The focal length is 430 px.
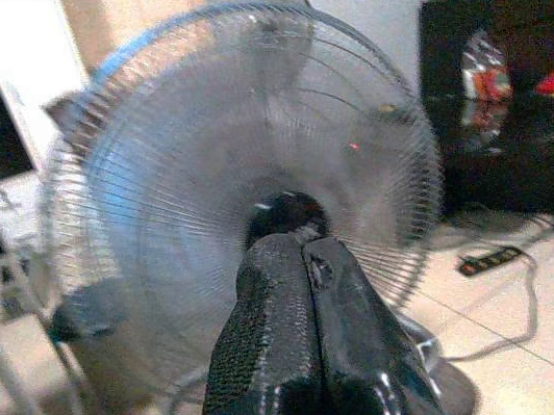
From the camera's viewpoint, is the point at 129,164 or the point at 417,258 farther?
the point at 417,258

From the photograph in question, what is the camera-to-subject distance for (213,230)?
0.376 metres

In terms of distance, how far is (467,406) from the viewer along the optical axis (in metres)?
0.537

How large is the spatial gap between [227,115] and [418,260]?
25.3 cm

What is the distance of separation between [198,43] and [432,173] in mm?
259

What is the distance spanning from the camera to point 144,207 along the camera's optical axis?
1.150 feet

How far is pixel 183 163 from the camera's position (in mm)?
361

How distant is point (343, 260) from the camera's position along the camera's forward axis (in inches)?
3.02

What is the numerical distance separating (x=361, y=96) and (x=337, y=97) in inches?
0.92

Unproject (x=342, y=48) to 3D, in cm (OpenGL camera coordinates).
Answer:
(6.0, 14.7, -39.8)

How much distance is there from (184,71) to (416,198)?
10.18 inches

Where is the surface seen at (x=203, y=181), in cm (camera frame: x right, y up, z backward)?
(-6.5, 2.2, -36.9)

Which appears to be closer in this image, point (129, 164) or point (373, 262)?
point (129, 164)

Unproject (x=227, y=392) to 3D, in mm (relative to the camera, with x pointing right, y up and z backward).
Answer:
(-7, -27, -59)

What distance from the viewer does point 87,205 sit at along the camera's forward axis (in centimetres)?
34.0

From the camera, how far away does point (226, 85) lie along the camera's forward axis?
0.371 metres

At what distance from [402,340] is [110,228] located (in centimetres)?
32.3

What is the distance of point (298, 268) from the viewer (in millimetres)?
75

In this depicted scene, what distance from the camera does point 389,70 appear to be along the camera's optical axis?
40.6 centimetres

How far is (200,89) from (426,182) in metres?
0.242
